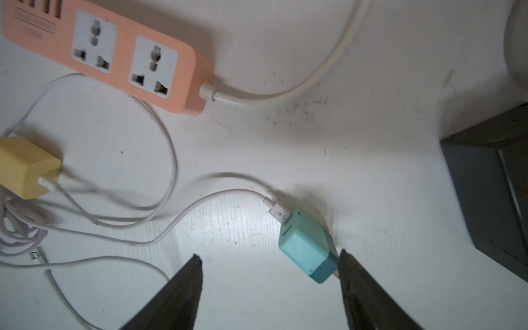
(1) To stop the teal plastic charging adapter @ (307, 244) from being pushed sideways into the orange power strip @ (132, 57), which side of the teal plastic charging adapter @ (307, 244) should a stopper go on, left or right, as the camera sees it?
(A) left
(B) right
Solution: A
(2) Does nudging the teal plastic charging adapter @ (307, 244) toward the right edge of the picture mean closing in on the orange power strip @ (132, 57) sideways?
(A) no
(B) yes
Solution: A
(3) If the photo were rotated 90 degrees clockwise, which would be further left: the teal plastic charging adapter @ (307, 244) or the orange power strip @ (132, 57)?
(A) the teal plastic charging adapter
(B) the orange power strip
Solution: A
